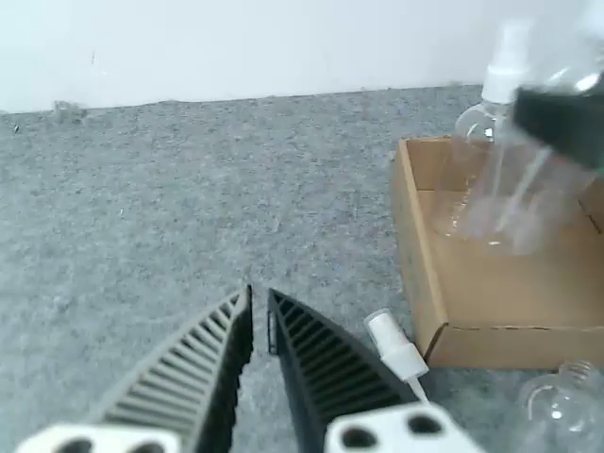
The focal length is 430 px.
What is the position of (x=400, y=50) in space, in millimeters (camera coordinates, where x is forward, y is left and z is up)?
(467, -108, 195)

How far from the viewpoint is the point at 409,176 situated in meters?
0.310

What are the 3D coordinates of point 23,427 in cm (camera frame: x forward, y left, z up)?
(24.8, 16.3, -11.6)

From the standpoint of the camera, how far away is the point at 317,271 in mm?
314

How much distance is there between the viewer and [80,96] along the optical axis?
47.4 cm

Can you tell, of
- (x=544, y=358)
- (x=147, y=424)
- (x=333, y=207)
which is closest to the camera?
(x=147, y=424)

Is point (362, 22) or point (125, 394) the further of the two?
point (362, 22)

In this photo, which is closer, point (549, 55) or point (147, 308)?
point (147, 308)

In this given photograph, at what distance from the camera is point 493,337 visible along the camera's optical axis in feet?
0.791

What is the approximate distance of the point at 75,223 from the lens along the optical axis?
0.360 meters

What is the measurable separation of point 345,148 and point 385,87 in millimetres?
127

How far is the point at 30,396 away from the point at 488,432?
0.892 ft

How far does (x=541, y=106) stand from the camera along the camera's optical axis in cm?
15.0

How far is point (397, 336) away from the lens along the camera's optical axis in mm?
262

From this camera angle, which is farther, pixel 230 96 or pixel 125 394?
pixel 230 96

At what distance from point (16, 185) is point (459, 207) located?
394 millimetres

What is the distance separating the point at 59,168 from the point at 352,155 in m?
0.283

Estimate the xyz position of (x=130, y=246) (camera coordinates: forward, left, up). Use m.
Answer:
(0.338, 0.135, -0.014)

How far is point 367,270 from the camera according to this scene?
1.031ft

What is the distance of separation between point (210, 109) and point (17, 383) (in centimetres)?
31.9

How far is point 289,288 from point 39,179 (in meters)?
0.272

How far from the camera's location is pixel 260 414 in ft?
0.818

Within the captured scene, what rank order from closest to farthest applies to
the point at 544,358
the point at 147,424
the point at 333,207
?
1. the point at 147,424
2. the point at 544,358
3. the point at 333,207
